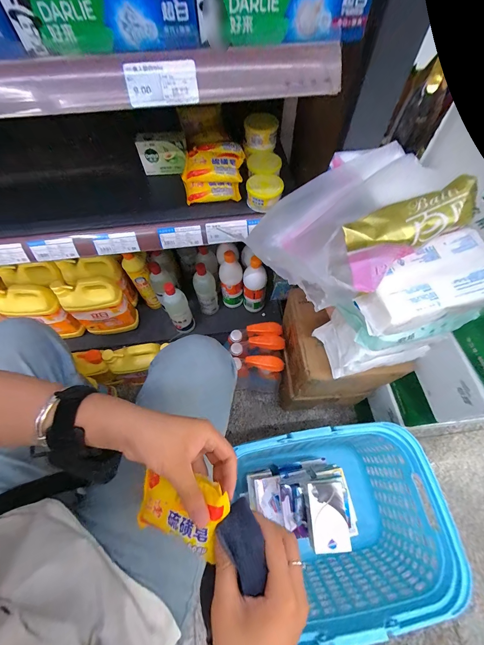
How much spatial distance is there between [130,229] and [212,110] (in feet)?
0.978

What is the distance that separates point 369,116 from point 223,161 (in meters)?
0.242

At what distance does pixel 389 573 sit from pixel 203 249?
879 mm

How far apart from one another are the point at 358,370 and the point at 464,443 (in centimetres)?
63.0

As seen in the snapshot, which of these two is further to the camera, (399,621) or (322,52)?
(399,621)

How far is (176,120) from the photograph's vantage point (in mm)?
492

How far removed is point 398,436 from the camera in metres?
0.564

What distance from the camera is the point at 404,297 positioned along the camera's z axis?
12.42 inches

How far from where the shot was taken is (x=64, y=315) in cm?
73.9

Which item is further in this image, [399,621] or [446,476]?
[446,476]

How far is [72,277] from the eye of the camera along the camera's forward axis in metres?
0.743

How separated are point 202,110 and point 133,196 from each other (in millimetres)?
245

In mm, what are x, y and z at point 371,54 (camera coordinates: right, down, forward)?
(157, -325, 315)

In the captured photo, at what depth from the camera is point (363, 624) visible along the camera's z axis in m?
0.434

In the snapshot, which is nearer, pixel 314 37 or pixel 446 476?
pixel 314 37

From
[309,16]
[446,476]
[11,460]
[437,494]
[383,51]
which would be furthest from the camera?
[446,476]

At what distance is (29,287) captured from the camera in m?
0.669

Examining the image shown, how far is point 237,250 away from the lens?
770 millimetres

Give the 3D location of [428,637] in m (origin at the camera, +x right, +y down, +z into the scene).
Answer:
(0.440, 0.741, 0.615)

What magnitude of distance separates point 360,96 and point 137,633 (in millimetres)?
718

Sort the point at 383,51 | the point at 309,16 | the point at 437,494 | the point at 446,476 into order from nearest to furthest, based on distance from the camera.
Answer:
the point at 309,16 → the point at 383,51 → the point at 437,494 → the point at 446,476

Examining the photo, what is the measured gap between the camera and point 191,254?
2.429ft

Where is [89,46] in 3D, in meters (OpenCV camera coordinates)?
(-0.176, -0.318, 0.303)
